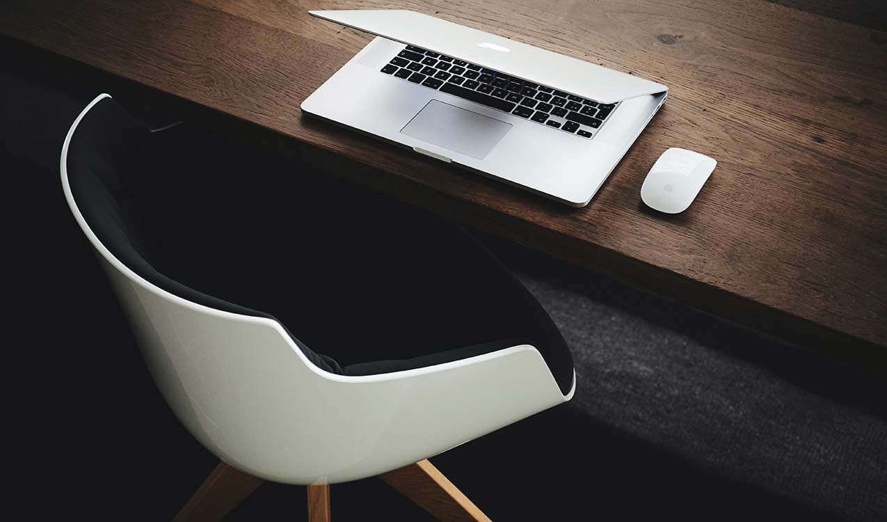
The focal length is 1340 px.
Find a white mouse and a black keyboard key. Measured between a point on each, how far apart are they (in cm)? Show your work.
White mouse: at (676, 179), depth ≈ 144.0 cm
Black keyboard key: at (477, 97), depth ≈ 156.6 cm
Difference in the image plane ≈ 23.5 cm
Depth difference = 156.6 − 144.0 = 12.6 cm
Distance = √(difference in the image plane² + depth difference²) = √(23.5² + 12.6²) = 26.7 cm
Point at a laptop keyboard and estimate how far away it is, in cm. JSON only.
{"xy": [500, 92], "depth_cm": 157.2}
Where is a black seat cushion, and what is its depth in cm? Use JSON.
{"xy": [298, 252], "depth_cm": 169.8}
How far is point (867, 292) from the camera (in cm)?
138.2
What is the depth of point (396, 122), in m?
1.53
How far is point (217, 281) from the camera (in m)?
1.66
